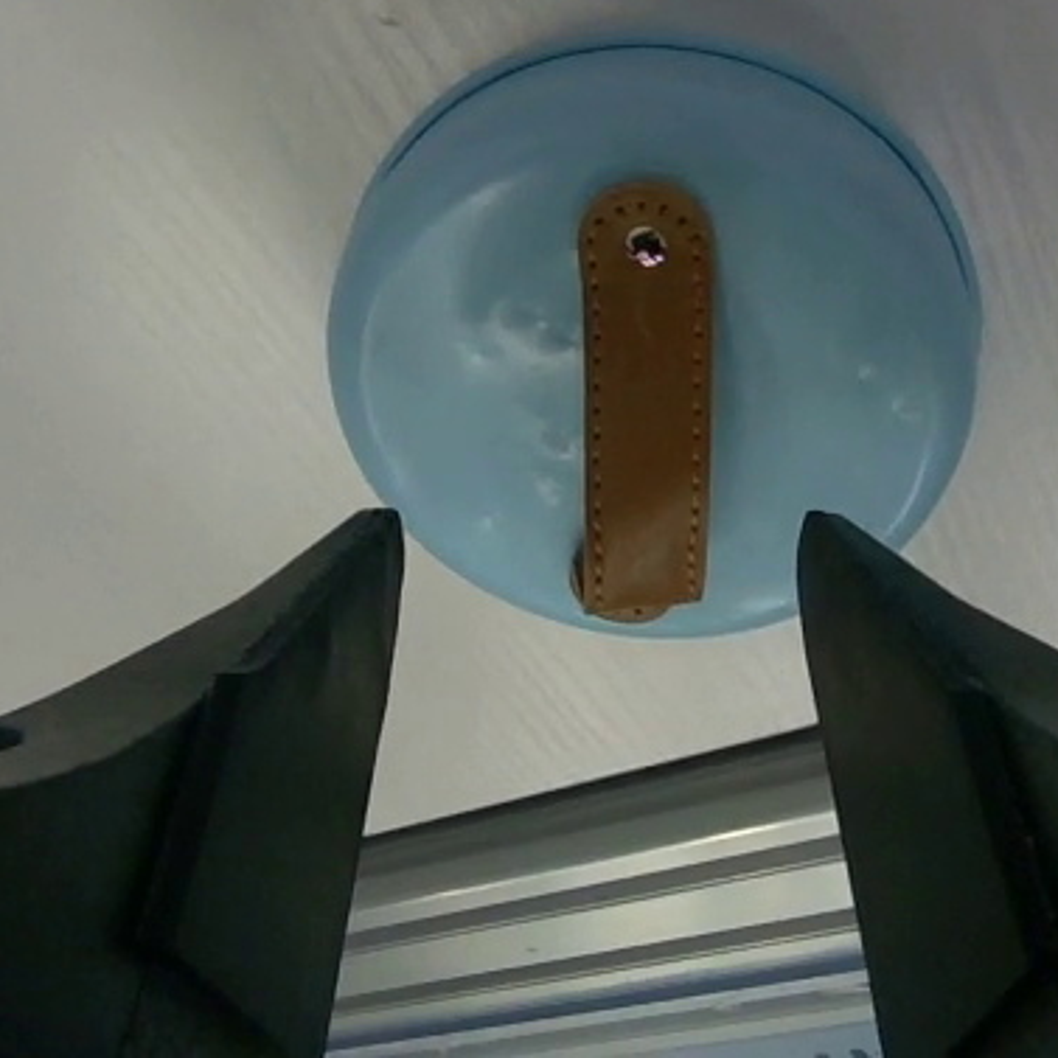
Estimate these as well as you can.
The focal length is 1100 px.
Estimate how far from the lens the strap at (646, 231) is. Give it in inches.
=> 6.0
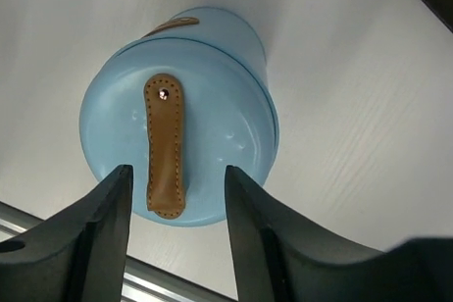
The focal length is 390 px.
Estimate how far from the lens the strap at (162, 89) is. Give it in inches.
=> 7.2
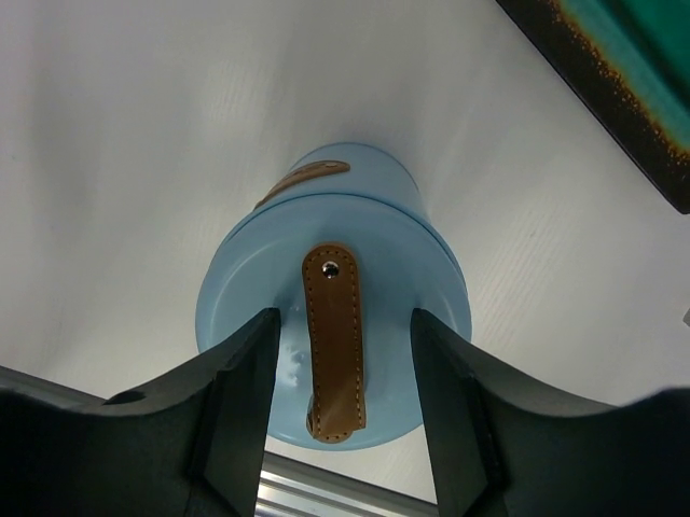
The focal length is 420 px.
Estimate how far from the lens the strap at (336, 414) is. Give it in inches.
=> 5.9
